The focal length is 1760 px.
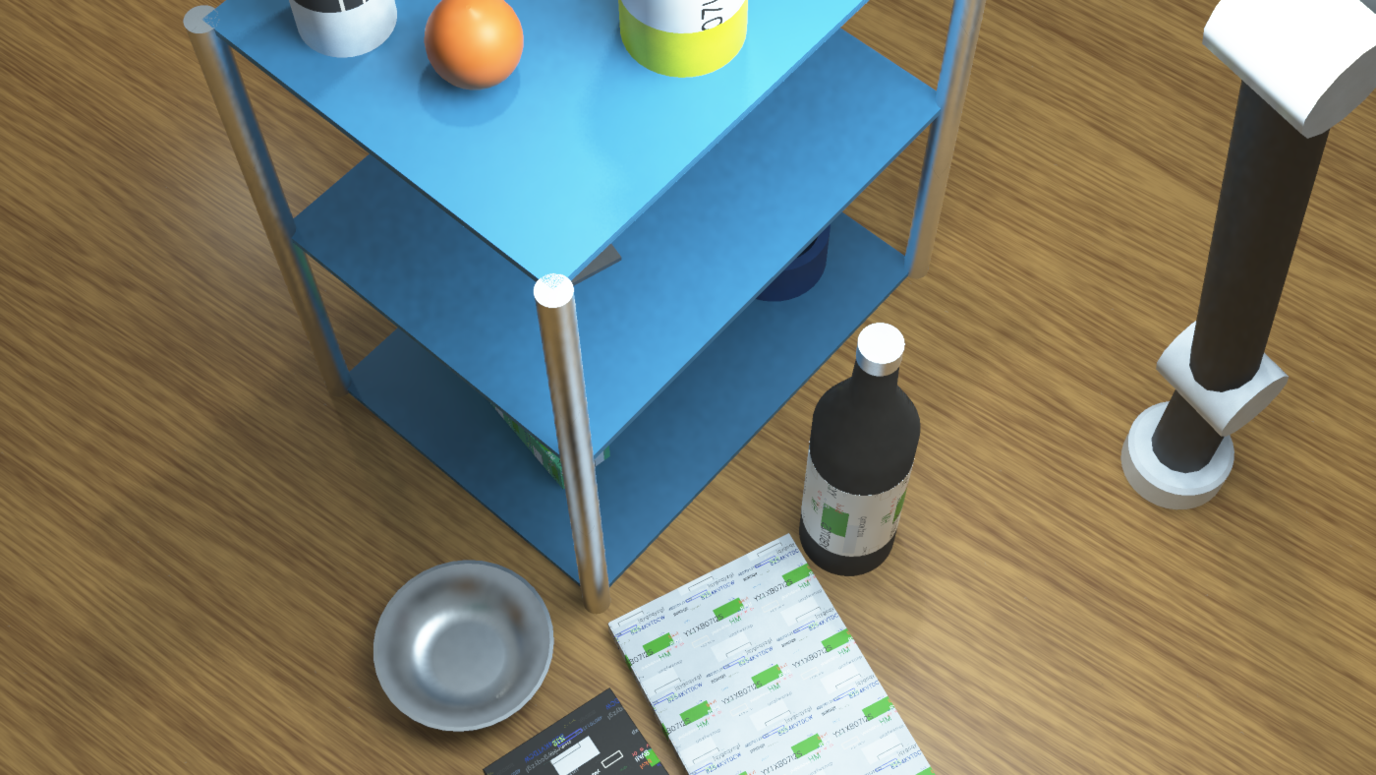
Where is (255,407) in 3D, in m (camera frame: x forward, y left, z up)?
(1.453, 0.358, -0.017)

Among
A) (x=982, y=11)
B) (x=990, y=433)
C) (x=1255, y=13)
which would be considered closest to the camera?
(x=1255, y=13)

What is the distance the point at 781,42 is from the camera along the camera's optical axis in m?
1.05

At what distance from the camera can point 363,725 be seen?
1.32 m

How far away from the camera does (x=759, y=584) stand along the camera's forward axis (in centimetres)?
135.7

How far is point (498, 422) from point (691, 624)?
239mm

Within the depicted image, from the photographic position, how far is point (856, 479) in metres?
1.23

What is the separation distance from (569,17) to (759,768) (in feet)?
1.86

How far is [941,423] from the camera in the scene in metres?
1.44

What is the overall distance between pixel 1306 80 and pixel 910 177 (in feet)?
2.41

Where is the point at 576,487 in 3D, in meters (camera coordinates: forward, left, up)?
(1.163, 0.074, -0.066)

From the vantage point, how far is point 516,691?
1.32 metres

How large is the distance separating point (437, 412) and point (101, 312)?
1.020 feet

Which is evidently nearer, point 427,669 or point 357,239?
point 357,239

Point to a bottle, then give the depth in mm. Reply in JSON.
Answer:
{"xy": [859, 460], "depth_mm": 1209}

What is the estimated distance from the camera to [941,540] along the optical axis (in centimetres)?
139.3

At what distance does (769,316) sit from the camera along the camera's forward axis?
1485mm

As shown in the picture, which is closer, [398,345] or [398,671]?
[398,671]
